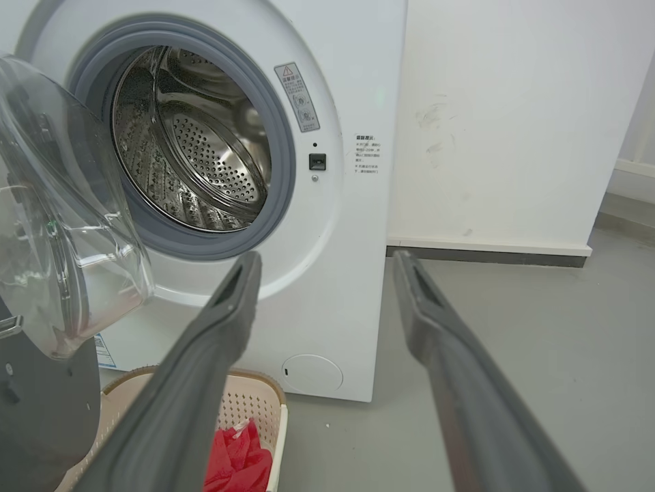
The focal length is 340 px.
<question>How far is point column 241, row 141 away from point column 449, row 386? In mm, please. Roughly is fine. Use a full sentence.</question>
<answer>The estimated distance from point column 449, row 386 to point column 241, row 141 is 870 mm.</answer>
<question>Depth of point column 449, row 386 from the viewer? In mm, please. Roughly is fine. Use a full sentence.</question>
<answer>The distance between the lens and point column 449, row 386 is 73 mm.</answer>
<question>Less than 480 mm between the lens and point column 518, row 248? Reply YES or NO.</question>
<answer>NO</answer>
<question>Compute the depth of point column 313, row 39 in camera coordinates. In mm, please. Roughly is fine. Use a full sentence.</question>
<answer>The photo places point column 313, row 39 at a depth of 371 mm.</answer>
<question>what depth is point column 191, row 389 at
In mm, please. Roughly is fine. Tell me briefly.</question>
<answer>The depth of point column 191, row 389 is 70 mm.</answer>
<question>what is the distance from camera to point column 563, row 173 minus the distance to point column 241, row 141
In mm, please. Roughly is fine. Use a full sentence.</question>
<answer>With point column 241, row 141 set to zero depth, point column 563, row 173 sits at 129 mm.</answer>
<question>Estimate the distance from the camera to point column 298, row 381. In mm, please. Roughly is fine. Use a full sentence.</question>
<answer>Measured from the camera, point column 298, row 381 is 652 mm away.</answer>
